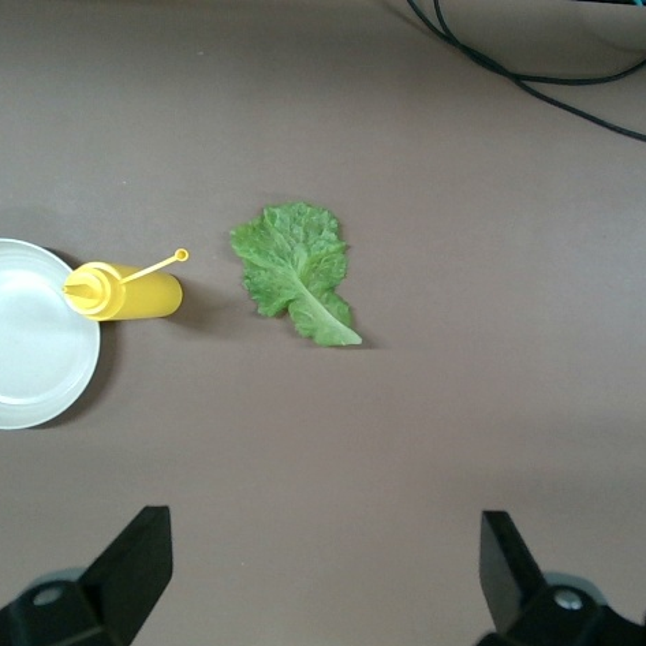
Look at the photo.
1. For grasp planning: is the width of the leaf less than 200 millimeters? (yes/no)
Yes.
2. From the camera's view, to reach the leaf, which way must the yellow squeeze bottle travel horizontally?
Right.
